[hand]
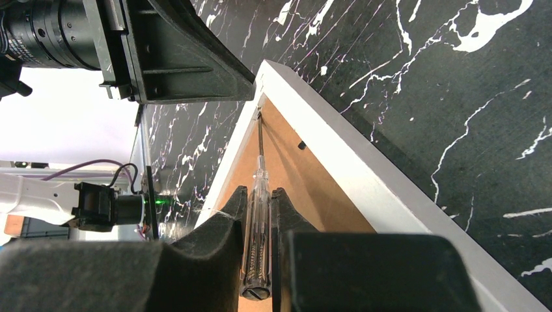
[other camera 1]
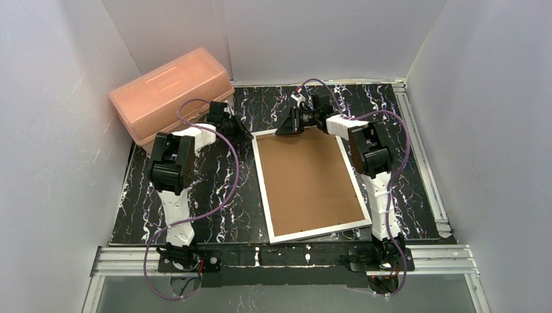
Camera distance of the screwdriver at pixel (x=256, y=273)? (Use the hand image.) Depth: 98 mm.
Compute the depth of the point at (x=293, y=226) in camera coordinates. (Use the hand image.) Roughly 89 mm.
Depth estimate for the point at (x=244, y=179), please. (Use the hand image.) It's 227 mm away.
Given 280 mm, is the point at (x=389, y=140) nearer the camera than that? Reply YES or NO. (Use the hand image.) YES
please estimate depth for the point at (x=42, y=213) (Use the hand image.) Close to 459 mm.
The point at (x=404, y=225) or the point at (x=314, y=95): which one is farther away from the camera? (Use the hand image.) The point at (x=314, y=95), I'd say.
